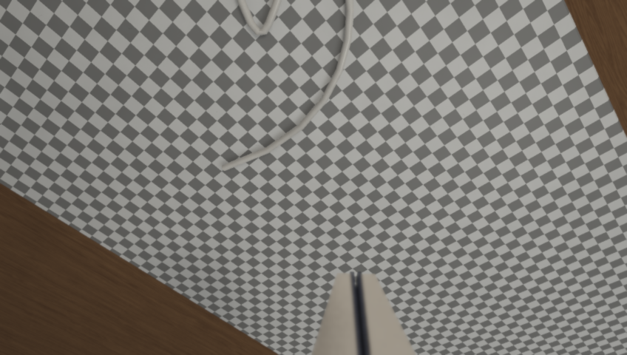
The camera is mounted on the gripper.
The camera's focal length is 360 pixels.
depth reading for the surface at (398, 305) (inches): 21
deeper of the surface at (29, 14) and the surface at (468, 339): surface at (468, 339)
Euclidean distance the surface at (573, 113) to the surface at (202, 259) (inches): 18
d(the surface at (468, 339), the surface at (539, 166)) (inches): 13
viewer distance to the surface at (202, 259) (inches): 19
